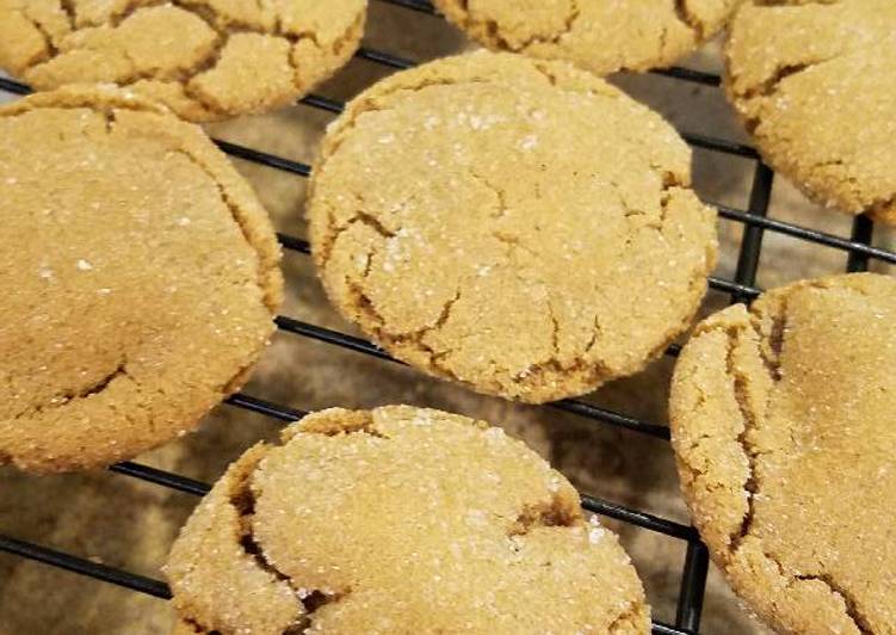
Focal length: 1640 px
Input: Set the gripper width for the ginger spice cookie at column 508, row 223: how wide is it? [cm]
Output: Close to 7.3 cm.
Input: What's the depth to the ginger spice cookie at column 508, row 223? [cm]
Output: Roughly 29.4 cm from the viewpoint.
